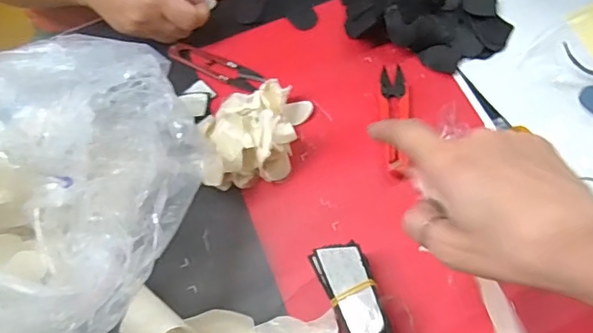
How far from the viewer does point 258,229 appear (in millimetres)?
439

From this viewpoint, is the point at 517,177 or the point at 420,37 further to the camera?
the point at 420,37

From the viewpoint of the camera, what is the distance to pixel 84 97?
13.60 inches

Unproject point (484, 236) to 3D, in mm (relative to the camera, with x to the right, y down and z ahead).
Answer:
(91, 34, 238)

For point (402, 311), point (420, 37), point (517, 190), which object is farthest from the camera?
point (420, 37)

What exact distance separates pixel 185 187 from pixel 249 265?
96 millimetres

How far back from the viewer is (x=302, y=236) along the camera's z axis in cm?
43.1

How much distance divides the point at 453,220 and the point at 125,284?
198mm

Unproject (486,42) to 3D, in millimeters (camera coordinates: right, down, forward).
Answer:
(188, -122, 481)

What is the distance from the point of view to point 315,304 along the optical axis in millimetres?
398

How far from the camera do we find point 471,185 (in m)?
0.24

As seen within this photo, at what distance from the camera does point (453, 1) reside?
497mm

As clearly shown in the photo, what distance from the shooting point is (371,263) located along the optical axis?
410mm

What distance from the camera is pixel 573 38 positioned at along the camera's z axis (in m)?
0.48

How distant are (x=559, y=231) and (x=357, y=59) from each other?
31.4 cm

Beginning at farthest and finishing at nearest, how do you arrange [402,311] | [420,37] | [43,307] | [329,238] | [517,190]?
[420,37] → [329,238] → [402,311] → [43,307] → [517,190]

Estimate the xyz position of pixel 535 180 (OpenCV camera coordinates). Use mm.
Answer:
(114, 7, 231)

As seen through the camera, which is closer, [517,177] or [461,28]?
[517,177]

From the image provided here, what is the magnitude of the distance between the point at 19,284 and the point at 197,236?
178 mm

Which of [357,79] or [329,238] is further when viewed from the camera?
[357,79]

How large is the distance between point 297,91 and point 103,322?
0.26 meters

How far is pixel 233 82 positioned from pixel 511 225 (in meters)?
0.34

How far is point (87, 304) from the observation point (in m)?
0.29
